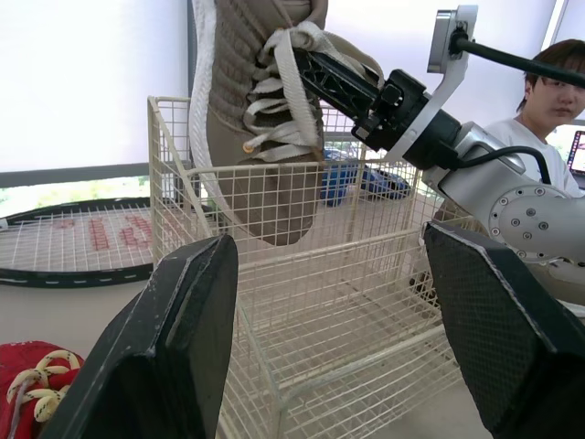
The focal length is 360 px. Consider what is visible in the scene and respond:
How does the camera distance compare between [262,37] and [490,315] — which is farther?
[262,37]

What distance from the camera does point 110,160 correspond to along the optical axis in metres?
0.736

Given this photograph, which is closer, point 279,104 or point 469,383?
point 469,383

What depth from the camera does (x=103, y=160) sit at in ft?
2.392

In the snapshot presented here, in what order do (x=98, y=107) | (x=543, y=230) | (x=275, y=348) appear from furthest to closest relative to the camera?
(x=98, y=107) → (x=275, y=348) → (x=543, y=230)

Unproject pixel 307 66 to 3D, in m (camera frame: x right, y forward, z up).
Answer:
(0.008, 0.252, 0.104)

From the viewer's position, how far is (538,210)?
0.239 meters

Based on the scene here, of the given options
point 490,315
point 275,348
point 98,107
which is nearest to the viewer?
point 490,315

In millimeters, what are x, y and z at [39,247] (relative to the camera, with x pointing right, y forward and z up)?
(-328, 458, -40)

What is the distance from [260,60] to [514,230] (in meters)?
0.208

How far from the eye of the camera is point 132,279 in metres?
0.441

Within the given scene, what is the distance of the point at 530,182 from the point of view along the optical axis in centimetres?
24.1

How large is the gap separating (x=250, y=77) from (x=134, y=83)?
0.581m

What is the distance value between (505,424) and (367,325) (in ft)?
1.103

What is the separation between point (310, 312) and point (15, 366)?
0.263 metres

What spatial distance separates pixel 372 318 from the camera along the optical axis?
0.403m

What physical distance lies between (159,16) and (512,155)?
0.719 meters

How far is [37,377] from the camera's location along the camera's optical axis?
0.709ft

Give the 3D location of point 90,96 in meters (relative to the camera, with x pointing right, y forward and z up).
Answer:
(-0.392, 0.686, 0.228)

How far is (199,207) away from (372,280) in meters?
0.316

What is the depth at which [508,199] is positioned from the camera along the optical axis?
0.816 feet

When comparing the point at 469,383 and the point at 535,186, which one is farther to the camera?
the point at 535,186

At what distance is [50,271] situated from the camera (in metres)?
0.400
